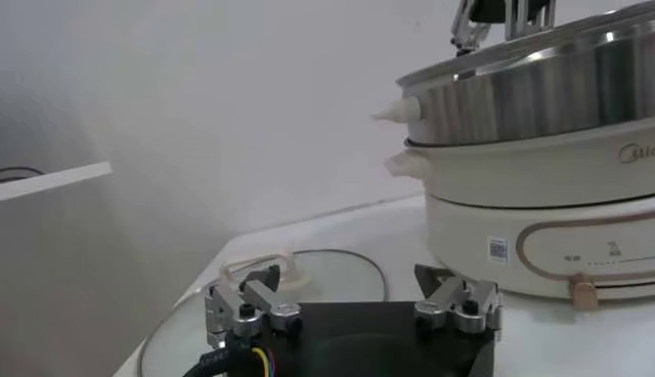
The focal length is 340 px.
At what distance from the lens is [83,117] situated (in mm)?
681

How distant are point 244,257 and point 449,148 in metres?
0.411

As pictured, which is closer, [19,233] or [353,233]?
[353,233]

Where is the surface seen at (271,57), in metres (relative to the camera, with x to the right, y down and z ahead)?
(-0.114, -0.257, 0.645)

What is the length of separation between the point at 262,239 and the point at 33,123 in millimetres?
533

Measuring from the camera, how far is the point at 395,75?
649mm

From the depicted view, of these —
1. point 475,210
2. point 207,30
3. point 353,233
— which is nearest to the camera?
point 475,210

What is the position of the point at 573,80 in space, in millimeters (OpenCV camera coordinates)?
(167, -76, 229)

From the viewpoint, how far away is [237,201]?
0.717 meters

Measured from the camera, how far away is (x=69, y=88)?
667 millimetres

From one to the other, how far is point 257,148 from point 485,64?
1.670 ft

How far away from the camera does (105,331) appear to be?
807 mm

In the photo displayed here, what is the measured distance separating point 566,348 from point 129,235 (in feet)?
2.608

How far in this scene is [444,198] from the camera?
1.110 feet

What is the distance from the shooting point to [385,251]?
0.478 m

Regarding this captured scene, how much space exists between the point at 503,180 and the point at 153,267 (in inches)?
29.63

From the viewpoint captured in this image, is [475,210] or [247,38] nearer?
[475,210]

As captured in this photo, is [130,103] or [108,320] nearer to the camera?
[130,103]

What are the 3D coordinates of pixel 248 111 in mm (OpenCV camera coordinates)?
(-165, -160, 671)

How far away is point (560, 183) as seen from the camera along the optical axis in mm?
252

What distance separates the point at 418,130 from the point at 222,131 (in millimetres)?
460

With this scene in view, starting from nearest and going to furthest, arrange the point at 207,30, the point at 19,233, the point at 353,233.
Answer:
1. the point at 353,233
2. the point at 207,30
3. the point at 19,233

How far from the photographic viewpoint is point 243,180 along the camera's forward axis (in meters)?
0.706
